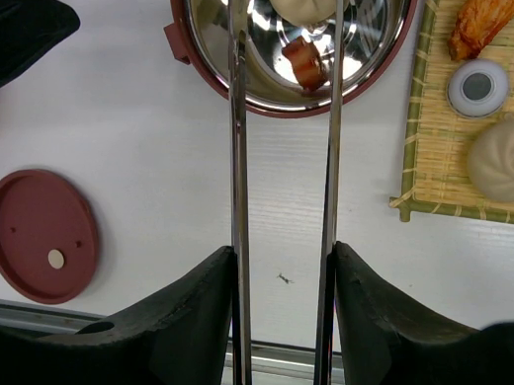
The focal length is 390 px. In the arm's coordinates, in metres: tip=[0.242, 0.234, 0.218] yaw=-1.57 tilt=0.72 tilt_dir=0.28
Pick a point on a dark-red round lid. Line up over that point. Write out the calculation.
Dark-red round lid: pixel (41, 227)
Where the gripper would land: (345, 184)
Offset right in the image ≈ -0.323 m
Offset up in the image ≈ -0.053 m
Image right, in the arm's axes = (cos(yaw), sin(yaw)) = (cos(-1.57), sin(-1.57)) = (0.001, -1.000)
Image up, in the arm's axes = (-sin(yaw), cos(yaw)) = (1.000, 0.001)
Move = offset right × image right + offset up × image up = -0.323 × (0.001, -1.000) + (-0.053) × (1.000, 0.001) = (-0.053, 0.323) m
Target = tip + move = (0.242, 0.234) + (-0.053, 0.323) = (0.189, 0.557) m
Length of the move = √((-0.053)² + 0.323²) = 0.327 m
Lined up to begin with (within 0.02 m)? 0.327 ≥ 0.02, so no
